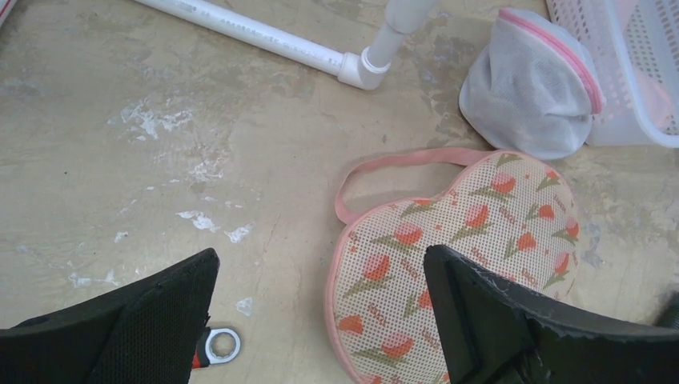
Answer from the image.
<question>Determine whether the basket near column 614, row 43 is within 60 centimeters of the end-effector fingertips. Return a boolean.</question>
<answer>true</answer>
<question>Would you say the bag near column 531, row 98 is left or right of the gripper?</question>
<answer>right</answer>
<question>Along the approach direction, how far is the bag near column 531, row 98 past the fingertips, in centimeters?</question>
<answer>21.3 centimeters</answer>
